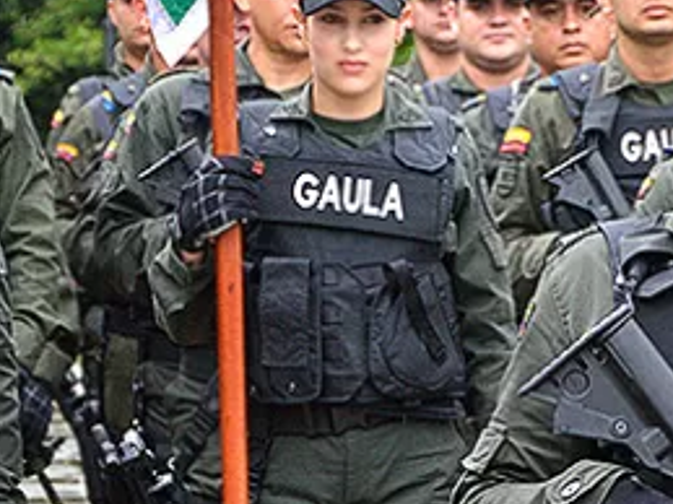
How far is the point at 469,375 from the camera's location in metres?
7.59

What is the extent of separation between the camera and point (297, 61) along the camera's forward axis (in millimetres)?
8485

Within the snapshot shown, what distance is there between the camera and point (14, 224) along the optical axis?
8502mm

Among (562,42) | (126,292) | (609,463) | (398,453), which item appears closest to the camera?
(609,463)

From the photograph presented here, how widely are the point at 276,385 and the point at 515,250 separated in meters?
1.52

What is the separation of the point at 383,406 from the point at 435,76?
5.04 meters

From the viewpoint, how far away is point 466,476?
4.54 meters

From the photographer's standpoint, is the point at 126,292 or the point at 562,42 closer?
the point at 126,292

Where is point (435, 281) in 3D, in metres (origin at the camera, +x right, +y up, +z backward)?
(0.24, -0.07, -7.53)

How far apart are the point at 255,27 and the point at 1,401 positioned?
1768 millimetres

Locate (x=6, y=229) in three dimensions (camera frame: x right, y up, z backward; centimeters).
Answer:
(-91, 6, -849)

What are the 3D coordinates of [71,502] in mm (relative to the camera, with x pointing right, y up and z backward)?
(-1320, -1249, -15364)

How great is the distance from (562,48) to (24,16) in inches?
651

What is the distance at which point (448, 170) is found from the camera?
24.9 ft

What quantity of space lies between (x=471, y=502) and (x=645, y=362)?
43cm

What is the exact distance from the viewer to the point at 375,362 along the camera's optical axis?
737cm

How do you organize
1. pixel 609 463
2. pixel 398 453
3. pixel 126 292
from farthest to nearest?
pixel 126 292, pixel 398 453, pixel 609 463

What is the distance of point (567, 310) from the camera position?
440cm

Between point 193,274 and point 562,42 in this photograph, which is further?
point 562,42

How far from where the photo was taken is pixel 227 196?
7.29 meters

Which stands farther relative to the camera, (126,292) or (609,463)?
(126,292)

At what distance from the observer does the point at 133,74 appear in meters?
10.9

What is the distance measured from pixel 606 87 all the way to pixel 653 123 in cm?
21
